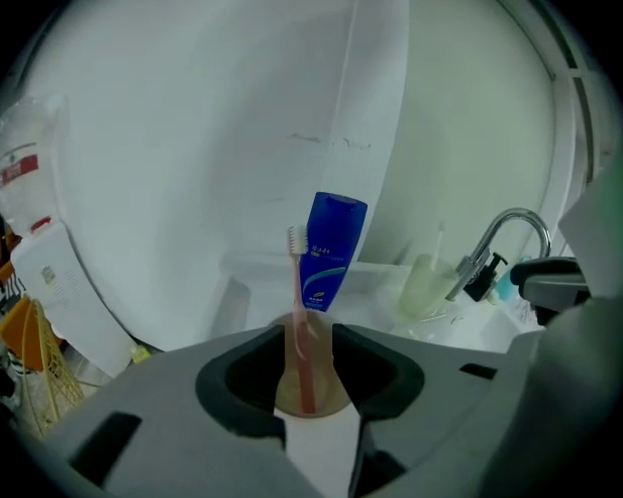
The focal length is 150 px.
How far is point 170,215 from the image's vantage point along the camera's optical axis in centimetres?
21.2

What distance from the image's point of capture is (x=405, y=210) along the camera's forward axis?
0.389 meters

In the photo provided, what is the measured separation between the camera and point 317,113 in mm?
166

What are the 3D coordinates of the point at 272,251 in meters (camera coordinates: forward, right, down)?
(0.256, -0.067, 0.003)

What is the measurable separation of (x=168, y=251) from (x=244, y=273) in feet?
0.616

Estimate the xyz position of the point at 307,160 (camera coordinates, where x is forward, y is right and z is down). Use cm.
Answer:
(19.6, -0.5, -12.5)

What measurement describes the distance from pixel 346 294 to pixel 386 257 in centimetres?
25.8

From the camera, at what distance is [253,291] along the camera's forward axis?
0.805ft

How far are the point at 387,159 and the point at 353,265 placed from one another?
0.187m

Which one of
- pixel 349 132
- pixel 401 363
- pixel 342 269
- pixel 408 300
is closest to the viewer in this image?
pixel 401 363

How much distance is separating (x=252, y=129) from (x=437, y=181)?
0.481 metres

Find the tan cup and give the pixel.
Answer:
[320,395]

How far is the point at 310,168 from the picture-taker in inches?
7.95

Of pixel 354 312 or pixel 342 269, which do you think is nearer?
pixel 342 269

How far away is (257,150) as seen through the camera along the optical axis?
0.603 feet

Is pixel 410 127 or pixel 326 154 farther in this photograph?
pixel 410 127

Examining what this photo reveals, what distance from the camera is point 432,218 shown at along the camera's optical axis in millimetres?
403

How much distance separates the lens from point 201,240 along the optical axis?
239mm
